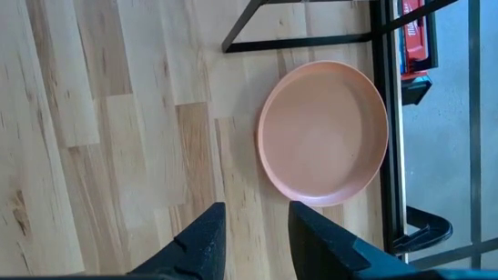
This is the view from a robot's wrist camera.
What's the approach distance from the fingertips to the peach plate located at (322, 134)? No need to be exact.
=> 29 centimetres.
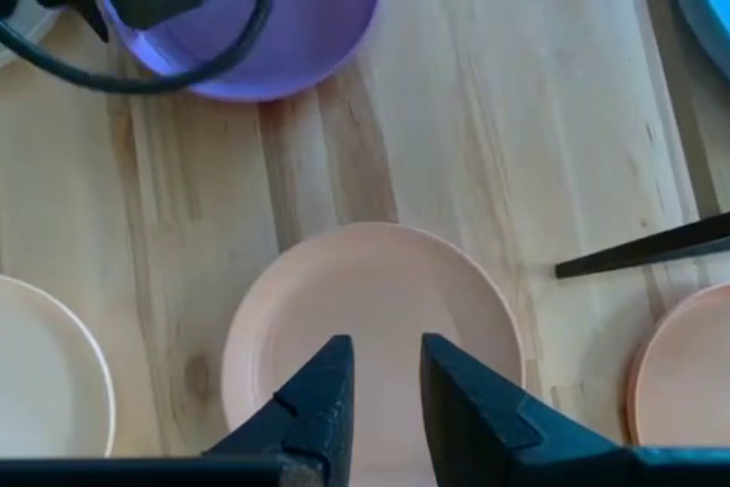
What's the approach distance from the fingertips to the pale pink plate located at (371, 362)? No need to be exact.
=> 20 centimetres.
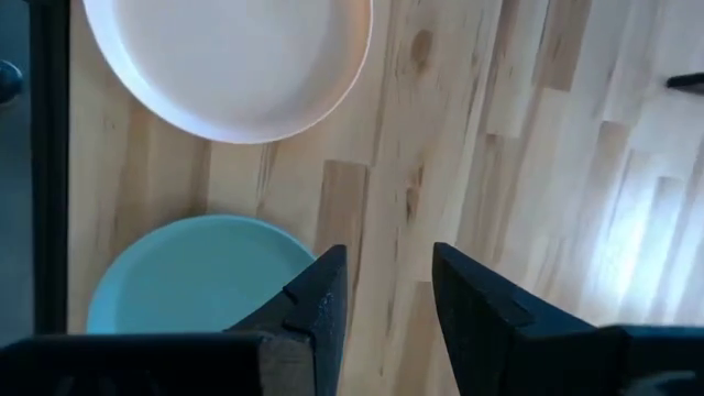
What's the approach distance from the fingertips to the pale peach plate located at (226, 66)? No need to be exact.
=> 18 centimetres.
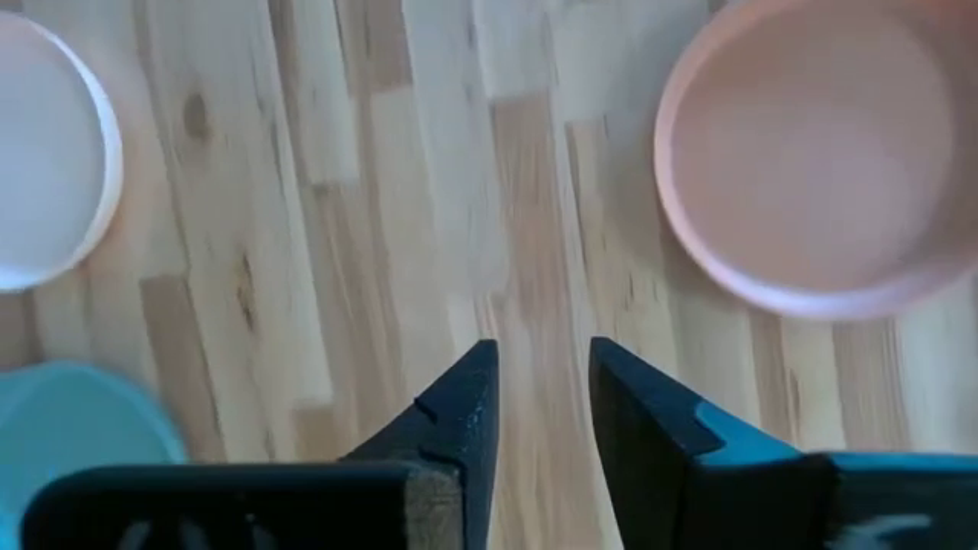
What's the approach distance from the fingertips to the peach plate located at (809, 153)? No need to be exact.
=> 19 centimetres.
